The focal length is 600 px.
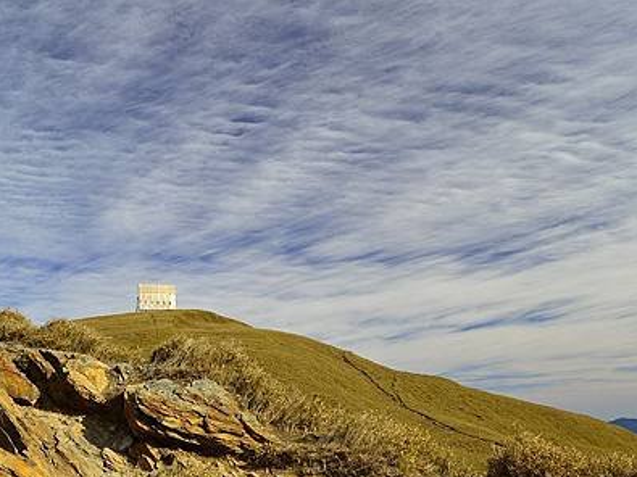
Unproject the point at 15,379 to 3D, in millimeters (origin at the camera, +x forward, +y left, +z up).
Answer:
(14968, 7543, -3542)

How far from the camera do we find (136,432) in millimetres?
13960

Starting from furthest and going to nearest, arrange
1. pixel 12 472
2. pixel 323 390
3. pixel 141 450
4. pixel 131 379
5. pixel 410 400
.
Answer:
pixel 410 400
pixel 323 390
pixel 131 379
pixel 141 450
pixel 12 472

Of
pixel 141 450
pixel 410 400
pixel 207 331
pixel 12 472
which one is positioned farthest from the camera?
pixel 207 331

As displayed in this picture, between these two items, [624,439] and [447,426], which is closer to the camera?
[447,426]

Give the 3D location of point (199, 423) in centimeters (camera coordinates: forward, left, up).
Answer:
(1473, 294, -458)

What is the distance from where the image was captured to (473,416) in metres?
45.7

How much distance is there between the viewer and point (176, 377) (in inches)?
690

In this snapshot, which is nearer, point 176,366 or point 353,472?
point 353,472

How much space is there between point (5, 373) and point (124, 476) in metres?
4.89

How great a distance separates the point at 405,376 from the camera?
179 ft

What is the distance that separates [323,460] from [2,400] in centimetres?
745

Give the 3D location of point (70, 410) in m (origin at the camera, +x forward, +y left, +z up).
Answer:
(14.77, 6.12, -4.26)

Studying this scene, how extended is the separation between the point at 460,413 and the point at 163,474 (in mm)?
39724

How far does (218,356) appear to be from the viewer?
19.1 meters

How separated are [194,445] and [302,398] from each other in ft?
14.0

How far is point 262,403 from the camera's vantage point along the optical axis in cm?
1731

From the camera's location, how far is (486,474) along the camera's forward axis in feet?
53.2

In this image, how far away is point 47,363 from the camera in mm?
15547

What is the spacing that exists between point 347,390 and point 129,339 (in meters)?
16.9

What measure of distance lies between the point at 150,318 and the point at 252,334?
14674 millimetres

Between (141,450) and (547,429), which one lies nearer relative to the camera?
(141,450)

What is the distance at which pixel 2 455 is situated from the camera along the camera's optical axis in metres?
9.71
